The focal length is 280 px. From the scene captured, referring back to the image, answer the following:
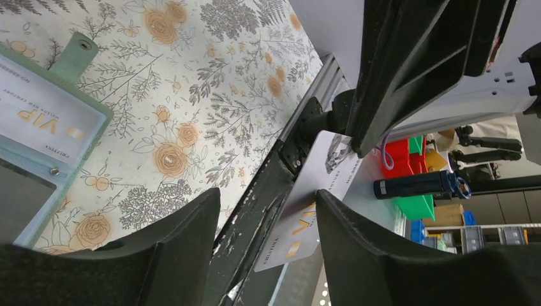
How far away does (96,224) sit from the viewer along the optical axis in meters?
0.25

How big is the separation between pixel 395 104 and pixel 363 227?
3.37 inches

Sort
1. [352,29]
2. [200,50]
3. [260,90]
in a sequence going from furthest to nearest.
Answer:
[352,29], [260,90], [200,50]

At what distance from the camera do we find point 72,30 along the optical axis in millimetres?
267

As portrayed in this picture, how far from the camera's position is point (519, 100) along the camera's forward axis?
35.5cm

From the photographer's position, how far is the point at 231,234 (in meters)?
0.36

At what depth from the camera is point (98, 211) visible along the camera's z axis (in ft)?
0.83

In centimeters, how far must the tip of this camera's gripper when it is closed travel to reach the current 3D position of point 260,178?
27.5

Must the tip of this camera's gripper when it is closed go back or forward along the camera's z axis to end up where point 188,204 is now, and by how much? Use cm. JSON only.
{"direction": "back", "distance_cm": 4.0}

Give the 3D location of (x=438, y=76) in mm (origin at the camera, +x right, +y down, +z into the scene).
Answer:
(97, -46, 159)

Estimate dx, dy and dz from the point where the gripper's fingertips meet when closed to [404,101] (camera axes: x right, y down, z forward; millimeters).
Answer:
(77, -50, 5)

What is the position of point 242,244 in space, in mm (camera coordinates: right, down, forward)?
(-40, 120, 370)

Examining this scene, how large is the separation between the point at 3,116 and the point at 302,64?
512 millimetres

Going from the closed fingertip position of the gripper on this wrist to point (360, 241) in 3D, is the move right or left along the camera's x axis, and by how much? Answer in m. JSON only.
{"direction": "right", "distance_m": 0.026}

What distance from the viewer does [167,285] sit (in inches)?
2.87

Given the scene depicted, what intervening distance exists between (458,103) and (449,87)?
0.29 meters

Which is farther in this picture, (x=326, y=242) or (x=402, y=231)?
(x=402, y=231)

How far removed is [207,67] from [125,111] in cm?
14.3

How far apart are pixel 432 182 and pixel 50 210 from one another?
751mm

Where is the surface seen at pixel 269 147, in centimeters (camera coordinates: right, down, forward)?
(-0.4, -1.4, 45.8)

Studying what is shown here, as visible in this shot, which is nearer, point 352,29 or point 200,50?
point 200,50

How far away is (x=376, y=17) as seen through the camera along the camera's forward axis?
0.435 feet

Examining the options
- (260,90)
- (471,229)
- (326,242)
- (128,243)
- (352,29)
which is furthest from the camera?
(471,229)

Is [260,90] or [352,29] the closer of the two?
[260,90]

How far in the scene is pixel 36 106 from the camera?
0.23 m

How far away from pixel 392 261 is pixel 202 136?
1.083ft

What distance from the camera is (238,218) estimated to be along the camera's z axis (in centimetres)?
37.4
